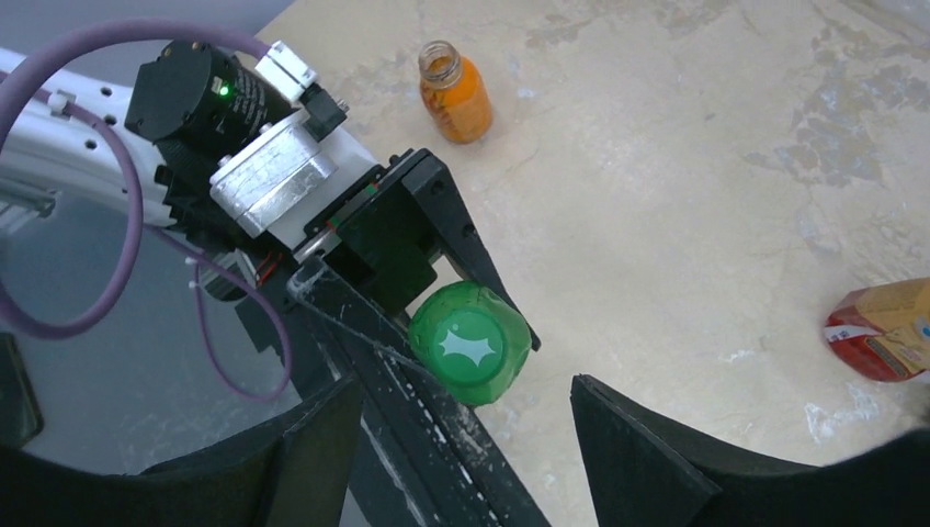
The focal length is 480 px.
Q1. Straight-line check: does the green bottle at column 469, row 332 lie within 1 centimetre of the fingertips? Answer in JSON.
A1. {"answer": false}

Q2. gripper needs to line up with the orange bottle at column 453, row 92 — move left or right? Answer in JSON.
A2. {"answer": "left"}

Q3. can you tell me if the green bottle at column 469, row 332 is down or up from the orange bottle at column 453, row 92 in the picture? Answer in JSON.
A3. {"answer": "down"}

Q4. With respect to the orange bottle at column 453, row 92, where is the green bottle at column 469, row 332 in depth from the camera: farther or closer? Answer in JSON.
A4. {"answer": "closer"}

